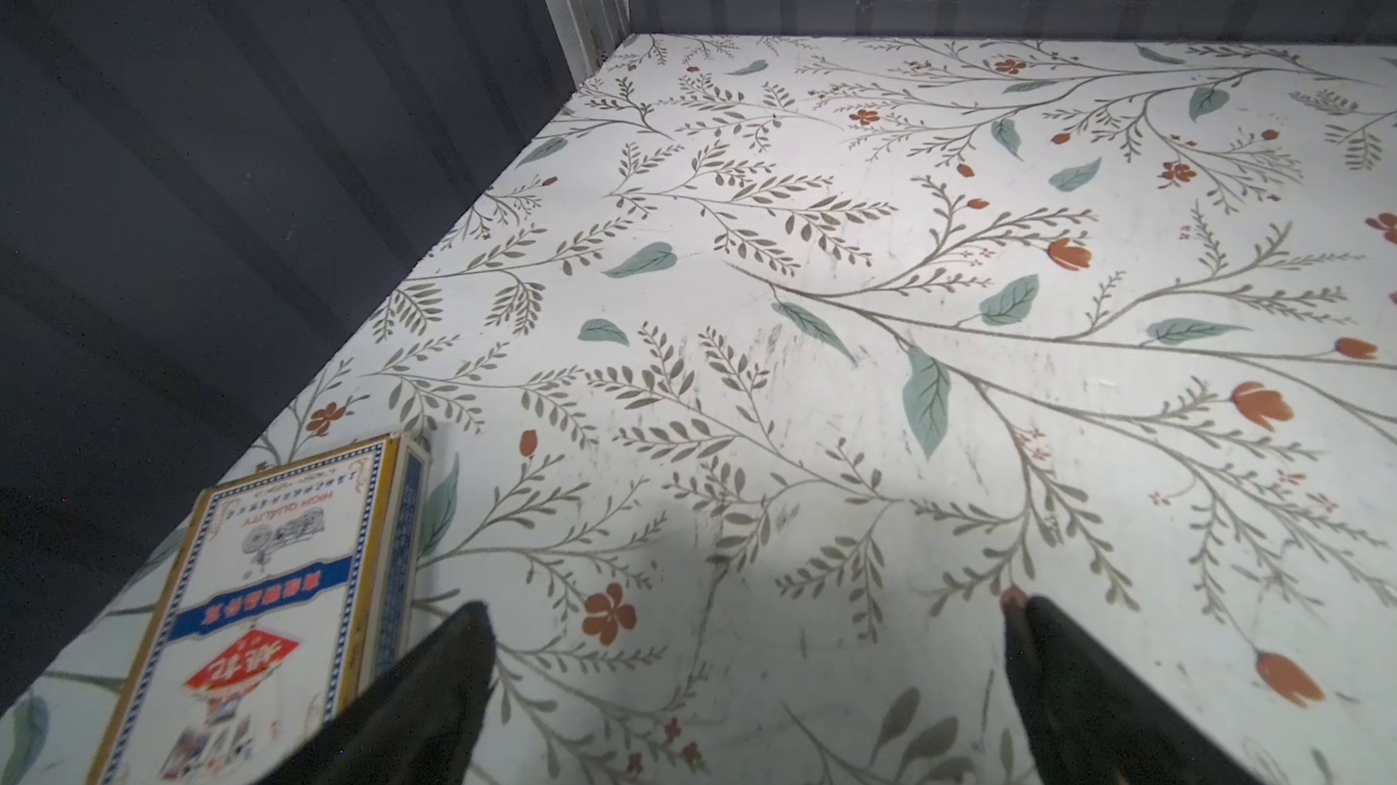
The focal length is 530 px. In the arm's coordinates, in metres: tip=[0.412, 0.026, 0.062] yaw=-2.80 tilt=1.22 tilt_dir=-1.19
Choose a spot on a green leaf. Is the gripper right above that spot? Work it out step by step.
Green leaf: pixel (926, 391)
Where the gripper would land: (770, 692)
Offset right in the image ≈ 0.056 m
Offset up in the image ≈ 0.078 m
Image right, in the arm's axes = (cos(yaw), sin(yaw)) = (cos(-2.80), sin(-2.80)) = (-0.942, -0.335)
Image up, in the arm's axes = (-sin(yaw), cos(yaw)) = (0.335, -0.942)
Move = offset right × image right + offset up × image up = 0.056 × (-0.942, -0.335) + 0.078 × (0.335, -0.942) = (-0.027, -0.092) m
Goal = tip + move = (0.412, 0.026) + (-0.027, -0.092) = (0.385, -0.066) m
Length of the move = √((-0.027)² + (-0.092)²) = 0.096 m
Lined up (within 0.02 m)? 0.096 ≥ 0.02, so no
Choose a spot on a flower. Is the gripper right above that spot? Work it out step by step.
Flower: pixel (1261, 404)
Where the gripper would land: (770, 692)
Offset right in the image ≈ 0.152 m
Offset up in the image ≈ 0.065 m
Image right, in the arm's axes = (cos(yaw), sin(yaw)) = (cos(-2.80), sin(-2.80)) = (-0.942, -0.335)
Image up, in the arm's axes = (-sin(yaw), cos(yaw)) = (0.335, -0.942)
Move = offset right × image right + offset up × image up = 0.152 × (-0.942, -0.335) + 0.065 × (0.335, -0.942) = (-0.121, -0.112) m
Goal = tip + move = (0.412, 0.026) + (-0.121, -0.112) = (0.291, -0.086) m
Length of the move = √((-0.121)² + (-0.112)²) = 0.165 m
Lined up (within 0.02 m)? 0.165 ≥ 0.02, so no
